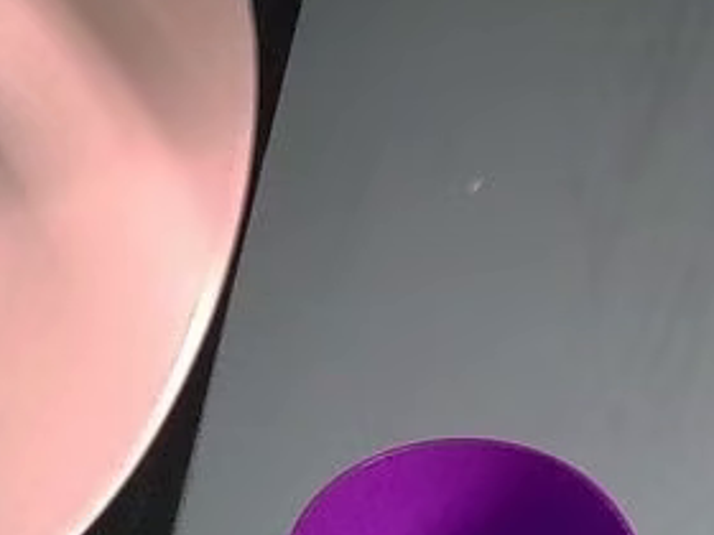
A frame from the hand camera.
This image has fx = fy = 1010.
The actual distance between pixel (x=475, y=363) and the bowl at (x=90, y=128) is close to 52.0 cm.
distance from pixel (x=327, y=121) to pixel (x=263, y=380) is roughly 20.1 cm
Seen from the camera, pixel (x=327, y=121) lies at a depth of 73.0 cm.
The camera sees the bowl at (x=90, y=128) at a depth of 22.6 cm.
The real-world distance between pixel (x=105, y=11) and pixel (x=608, y=14) is approximately 52.5 cm.
Pixel (x=210, y=413) is at a depth of 77.8 cm.
The distance from the camera to pixel (x=608, y=14) is 66.9 cm.
Looking through the camera, pixel (x=475, y=363) is about 71.5 cm away.
